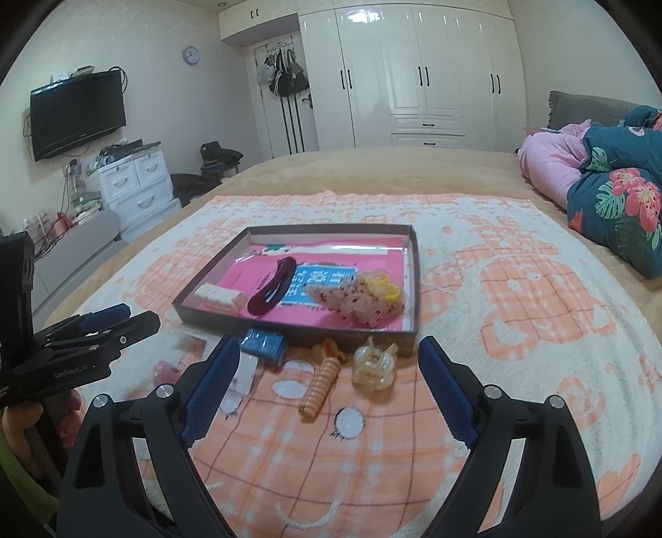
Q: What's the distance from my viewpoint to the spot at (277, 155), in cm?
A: 324.5 cm
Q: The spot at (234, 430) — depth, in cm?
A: 17.9 cm
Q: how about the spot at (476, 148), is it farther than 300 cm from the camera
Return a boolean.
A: false
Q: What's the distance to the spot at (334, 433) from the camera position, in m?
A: 0.173 m
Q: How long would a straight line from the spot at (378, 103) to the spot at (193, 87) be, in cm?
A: 191.5 cm
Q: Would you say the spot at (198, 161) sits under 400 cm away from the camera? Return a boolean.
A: true
